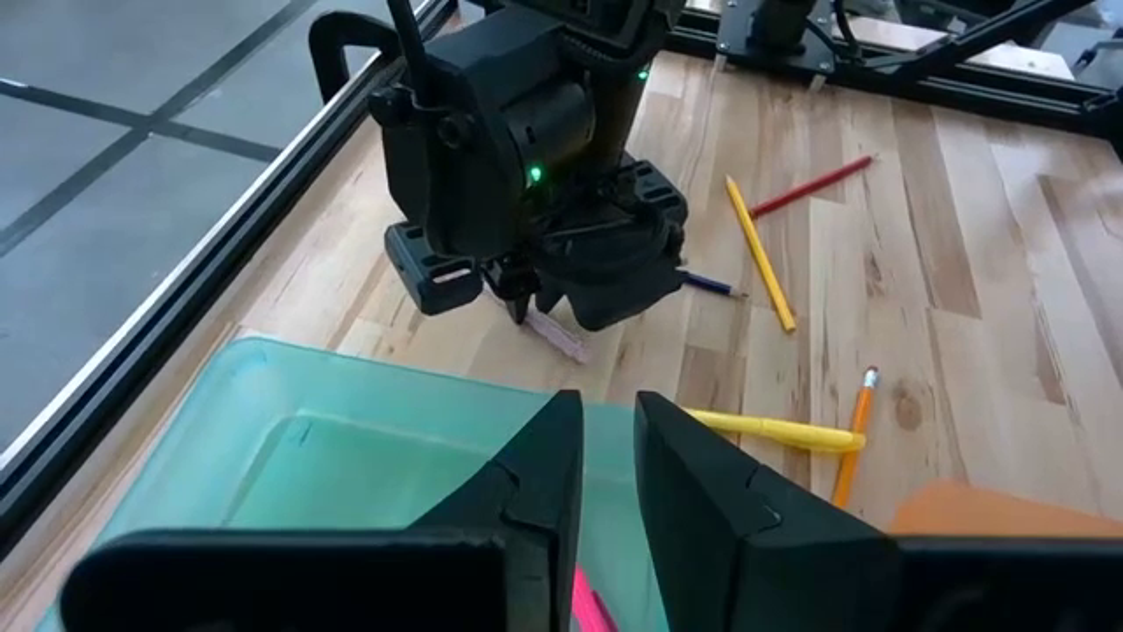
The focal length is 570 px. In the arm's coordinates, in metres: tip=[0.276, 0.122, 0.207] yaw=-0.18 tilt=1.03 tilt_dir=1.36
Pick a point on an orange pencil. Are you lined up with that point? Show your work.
Orange pencil: pixel (855, 422)
Where the gripper would land if it went straight down: below the image
Offset right in the image ≈ 0.188 m
Offset up in the image ≈ 0.126 m
Image right, in the arm's axes = (cos(yaw), sin(yaw)) = (cos(-0.18), sin(-0.18)) = (0.984, -0.179)
Image up, in the arm's axes = (-sin(yaw), cos(yaw)) = (0.179, 0.984)
Move = offset right × image right + offset up × image up = 0.188 × (0.984, -0.179) + 0.126 × (0.179, 0.984) = (0.208, 0.090) m
Goal = tip + move = (0.276, 0.122) + (0.208, 0.090) = (0.484, 0.212) m
Length of the move = √(0.208² + 0.090²) = 0.227 m
Lined up (within 0.02 m)? 0.227 ≥ 0.02, so no
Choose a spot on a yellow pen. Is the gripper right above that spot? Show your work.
Yellow pen: pixel (772, 427)
Where the gripper would land if it went straight down: below the image
Offset right in the image ≈ 0.127 m
Offset up in the image ≈ 0.114 m
Image right, in the arm's axes = (cos(yaw), sin(yaw)) = (cos(-0.18), sin(-0.18)) = (0.984, -0.179)
Image up, in the arm's axes = (-sin(yaw), cos(yaw)) = (0.179, 0.984)
Move = offset right × image right + offset up × image up = 0.127 × (0.984, -0.179) + 0.114 × (0.179, 0.984) = (0.145, 0.089) m
Goal = tip + move = (0.276, 0.122) + (0.145, 0.089) = (0.421, 0.211) m
Length of the move = √(0.145² + 0.089²) = 0.170 m
Lined up (within 0.02 m)? 0.170 ≥ 0.02, so no
